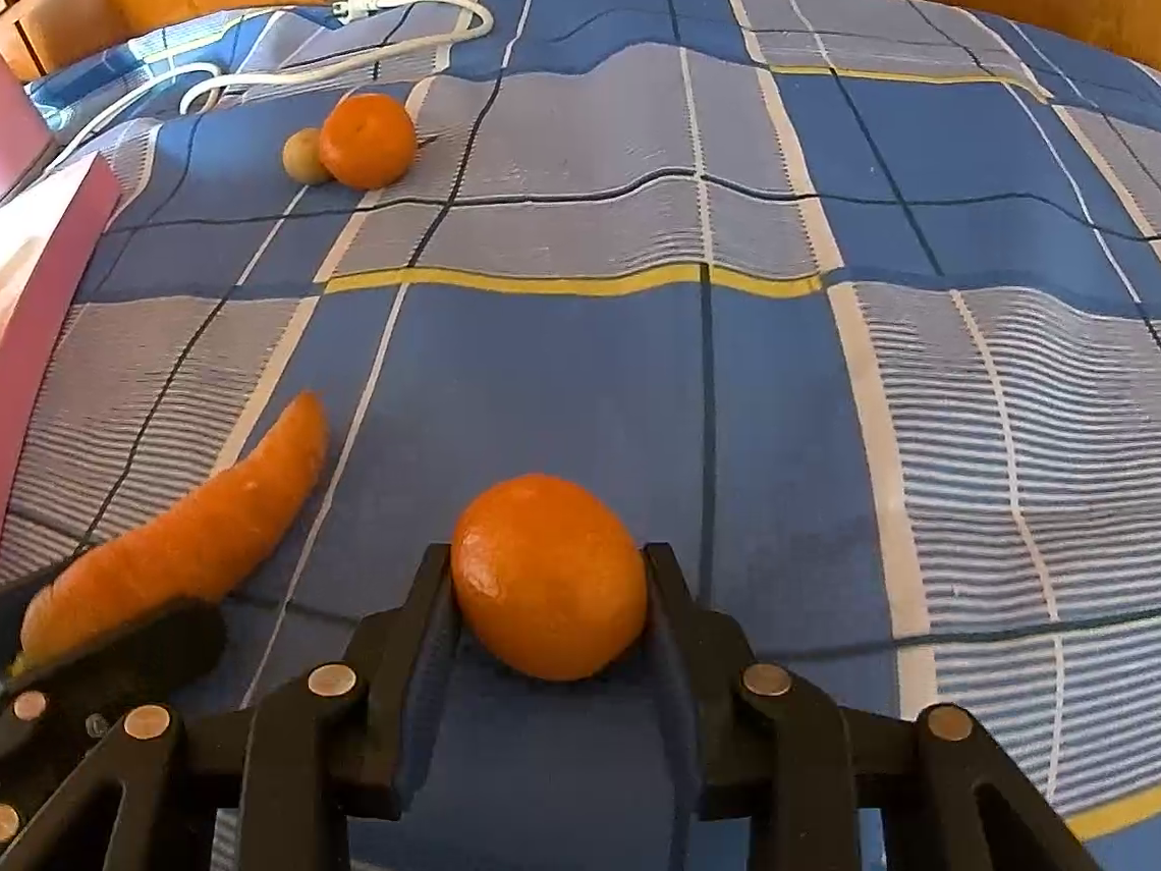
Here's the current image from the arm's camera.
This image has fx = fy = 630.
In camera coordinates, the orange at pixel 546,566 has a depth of 10.0 centimeters.
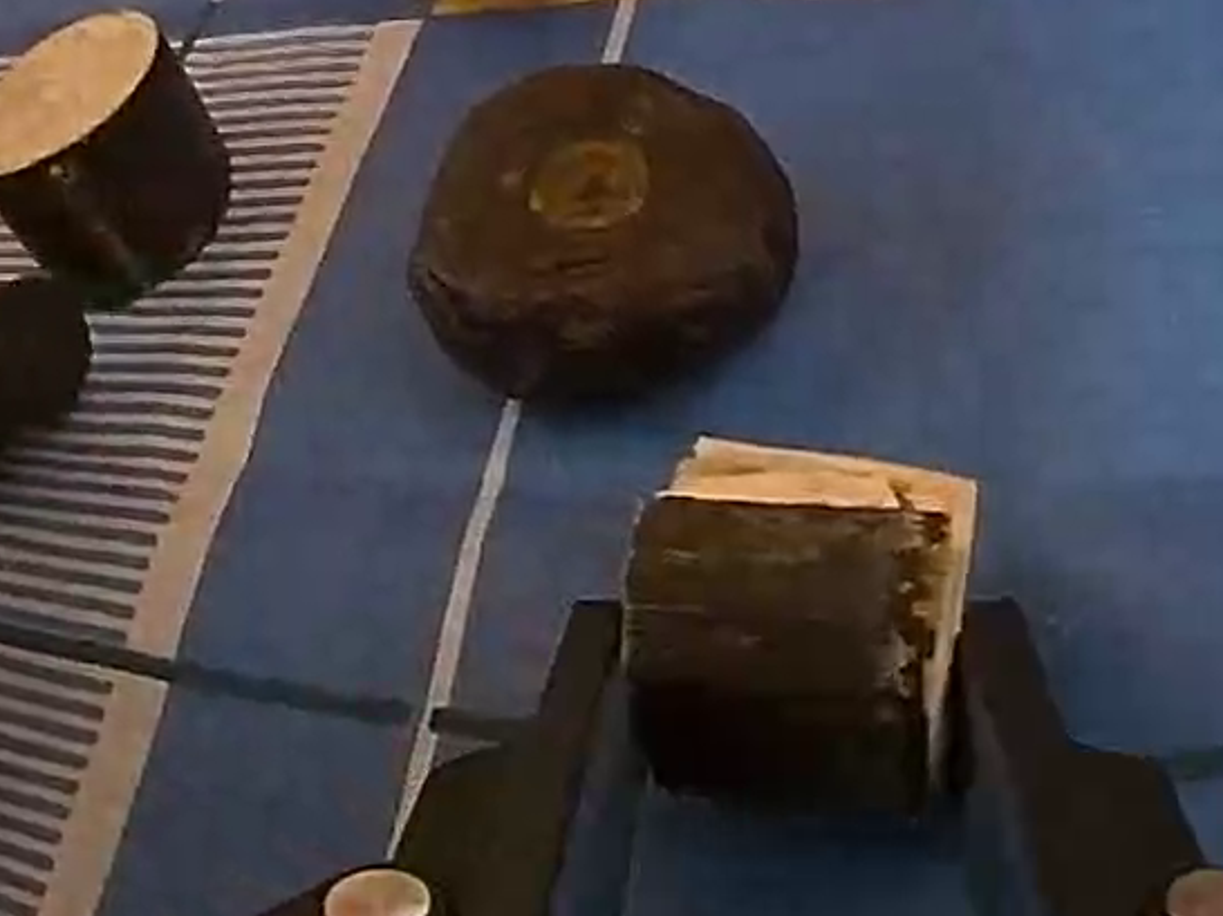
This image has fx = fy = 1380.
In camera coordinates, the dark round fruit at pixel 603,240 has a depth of 14.2 centimeters.
